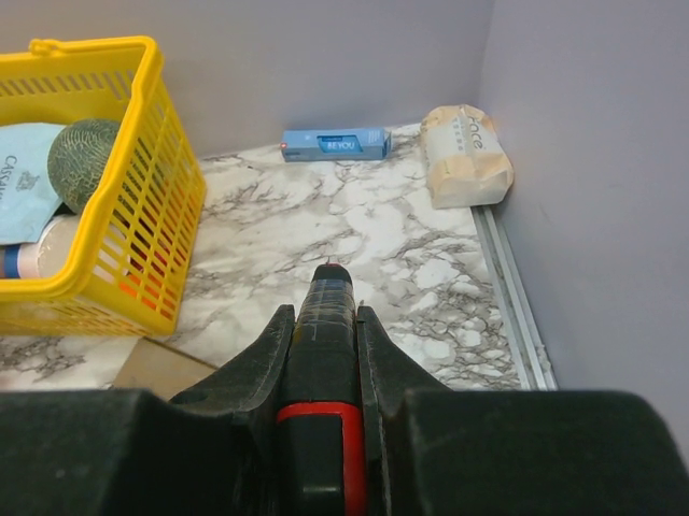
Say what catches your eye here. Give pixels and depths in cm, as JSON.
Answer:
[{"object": "blue carton", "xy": [334, 143], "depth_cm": 65.8}, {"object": "beige pack", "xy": [465, 156], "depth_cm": 56.3}]

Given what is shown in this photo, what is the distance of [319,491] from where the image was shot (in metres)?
0.081

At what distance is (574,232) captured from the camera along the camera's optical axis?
0.444m

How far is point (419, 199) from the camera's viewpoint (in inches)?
24.52

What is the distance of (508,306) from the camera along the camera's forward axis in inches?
21.87

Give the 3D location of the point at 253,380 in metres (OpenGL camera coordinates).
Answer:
(-0.020, -0.026, -0.090)

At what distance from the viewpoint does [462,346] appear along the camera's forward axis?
51.7 centimetres

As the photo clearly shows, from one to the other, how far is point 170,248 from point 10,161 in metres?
0.235

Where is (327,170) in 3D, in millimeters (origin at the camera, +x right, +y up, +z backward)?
(-31, 142, -668)

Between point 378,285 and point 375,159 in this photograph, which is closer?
point 378,285

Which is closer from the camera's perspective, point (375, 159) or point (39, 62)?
point (39, 62)

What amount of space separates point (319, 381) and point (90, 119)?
0.511m

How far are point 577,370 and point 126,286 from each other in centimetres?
51.0

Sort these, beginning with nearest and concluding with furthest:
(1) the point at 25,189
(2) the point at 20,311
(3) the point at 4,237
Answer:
(2) the point at 20,311
(3) the point at 4,237
(1) the point at 25,189

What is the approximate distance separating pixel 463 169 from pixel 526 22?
18.0 cm

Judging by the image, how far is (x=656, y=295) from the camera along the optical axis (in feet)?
1.101

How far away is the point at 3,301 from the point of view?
0.400 m

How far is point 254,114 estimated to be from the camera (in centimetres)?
65.4
